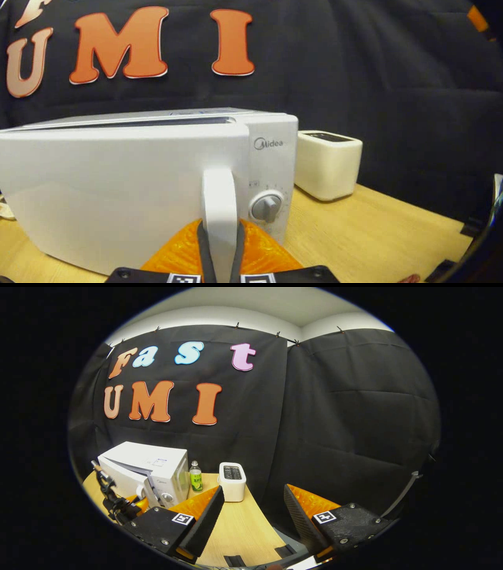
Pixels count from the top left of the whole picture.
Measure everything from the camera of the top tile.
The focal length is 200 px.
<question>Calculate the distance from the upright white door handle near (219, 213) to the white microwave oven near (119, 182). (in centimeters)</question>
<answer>8.6cm</answer>
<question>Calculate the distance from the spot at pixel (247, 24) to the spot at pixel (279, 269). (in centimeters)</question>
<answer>81.4cm</answer>
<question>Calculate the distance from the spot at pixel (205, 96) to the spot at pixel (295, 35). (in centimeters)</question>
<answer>49.3cm</answer>
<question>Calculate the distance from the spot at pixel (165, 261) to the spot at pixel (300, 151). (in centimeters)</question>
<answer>47.9cm</answer>
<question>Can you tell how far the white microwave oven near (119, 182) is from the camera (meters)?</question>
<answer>0.129m</answer>
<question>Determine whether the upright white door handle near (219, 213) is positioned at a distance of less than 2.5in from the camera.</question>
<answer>nope</answer>
